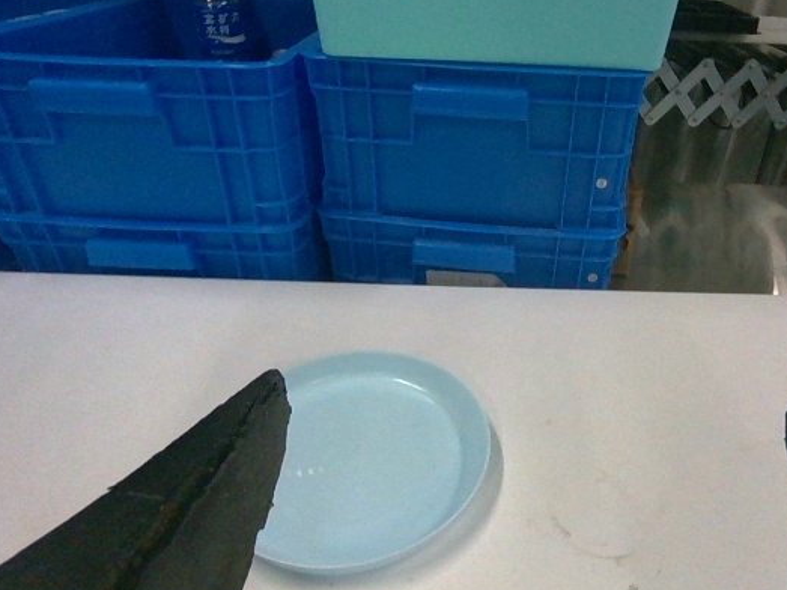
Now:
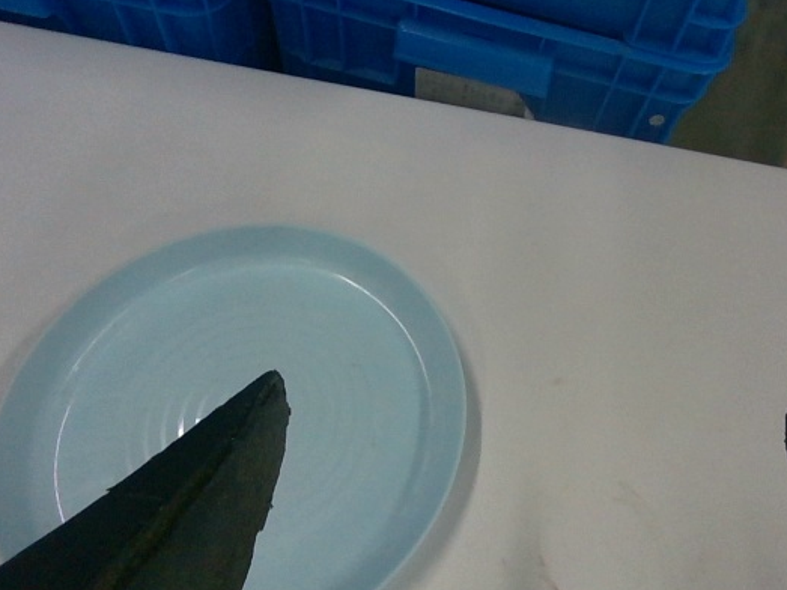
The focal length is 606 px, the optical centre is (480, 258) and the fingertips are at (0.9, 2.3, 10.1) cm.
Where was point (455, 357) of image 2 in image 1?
[478, 411]
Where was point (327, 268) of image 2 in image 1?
[386, 379]
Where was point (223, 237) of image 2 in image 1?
[319, 365]
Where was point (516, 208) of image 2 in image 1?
[506, 335]
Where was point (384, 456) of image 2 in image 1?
[437, 473]
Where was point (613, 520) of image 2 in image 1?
[598, 491]
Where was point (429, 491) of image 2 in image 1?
[471, 483]
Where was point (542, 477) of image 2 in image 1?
[547, 473]
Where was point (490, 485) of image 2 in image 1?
[513, 481]
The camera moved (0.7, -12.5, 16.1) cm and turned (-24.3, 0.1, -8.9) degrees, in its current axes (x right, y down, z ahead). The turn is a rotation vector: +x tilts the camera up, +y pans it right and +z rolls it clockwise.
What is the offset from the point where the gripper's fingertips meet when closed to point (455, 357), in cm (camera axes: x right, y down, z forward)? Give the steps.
Same point in image 1: (478, 411)
Lens distortion: small
Corrected for the turn = (478, 411) rotated by (24.3, -0.1, 8.9) degrees = (474, 149)
Parallax in y = 149 - 357 = -208 px
Pixels from centre = 149 - 258 = -109 px
Depth = (focal length * move down - pixels from centre * move ahead) / parallax = (606 * (-12.5) - (-109) * 16.1) / (-208) = (-7575 - (-1754.9)) / (-208) = -5820.1 / (-208) = 28.0 cm
Right of the camera = (x - centre x) * depth / focal length = (455 - 480) * 28.0 / 606 = -1.2 cm
Down from the camera = (y - centre y) * depth / focal length = (357 - 258) * 28.0 / 606 = 4.6 cm
Offset = (right, down, depth) - fingertips = (-1.2, 4.6, 28.0) - (0.9, 2.3, 10.1) = (-2.1, 2.3, 17.9) cm
Would closing now pinch that exact spot? no
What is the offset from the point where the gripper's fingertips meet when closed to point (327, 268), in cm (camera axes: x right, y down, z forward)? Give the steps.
Same point in image 1: (386, 379)
Lens distortion: small
Corrected for the turn = (386, 379) rotated by (24.3, -0.1, 8.9) degrees = (386, 102)
Parallax in y = 102 - 268 = -166 px
Pixels from centre = 102 - 258 = -156 px
Depth = (focal length * move down - pixels from centre * move ahead) / parallax = (606 * (-12.5) - (-156) * 16.1) / (-166) = (-7575 - (-2511.6)) / (-166) = -5063.4 / (-166) = 30.5 cm
Right of the camera = (x - centre x) * depth / focal length = (327 - 480) * 30.5 / 606 = -7.7 cm
Down from the camera = (y - centre y) * depth / focal length = (268 - 258) * 30.5 / 606 = 0.5 cm
Offset = (right, down, depth) - fingertips = (-7.7, 0.5, 30.5) - (0.9, 2.3, 10.1) = (-8.6, -1.8, 20.4) cm
Would closing now pinch that exact spot? no
